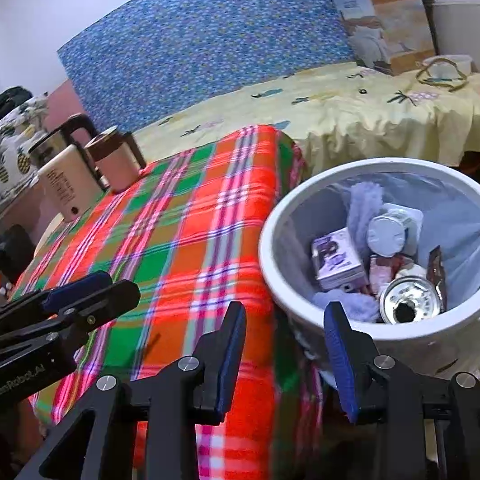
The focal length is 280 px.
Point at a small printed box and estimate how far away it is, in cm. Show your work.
Location: (336, 260)
Endpoints: (315, 272), (358, 255)
Size in pixels = √((358 - 315)² + (272 - 255)²) = 46 px
Actual size ≈ 5.0 cm
Depth = focal length · actual size / size in pixels = 280 · 5.0 / 46 = 30.4 cm
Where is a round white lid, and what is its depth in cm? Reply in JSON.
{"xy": [388, 236], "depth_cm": 29.6}
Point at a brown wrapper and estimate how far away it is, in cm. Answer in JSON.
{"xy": [435, 267], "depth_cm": 27.2}
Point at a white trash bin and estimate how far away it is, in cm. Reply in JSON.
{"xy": [379, 163], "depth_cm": 31.7}
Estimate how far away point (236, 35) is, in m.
1.181
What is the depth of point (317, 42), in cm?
124.7
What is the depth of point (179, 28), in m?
1.100
